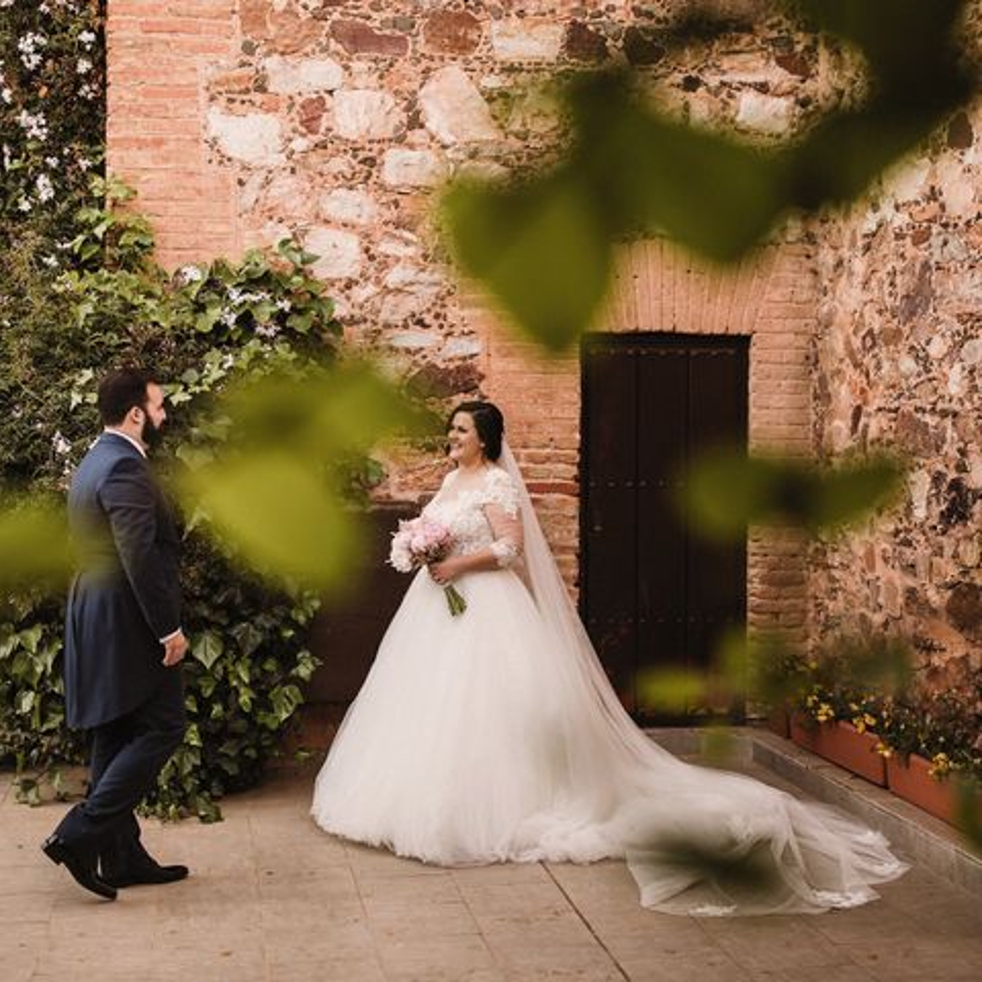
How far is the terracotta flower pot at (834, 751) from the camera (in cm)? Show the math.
Opposite edges: (789, 717), (886, 768)
Physical size ≈ 40.3 cm
Size in the image = √((886 - 789)² + (768 - 717)²) = 110 px
Focal length ≈ 1510 px
Distance from the camera = focal length × physical size / size in the image = 1510 × 40.3 / 110 = 553.2 cm
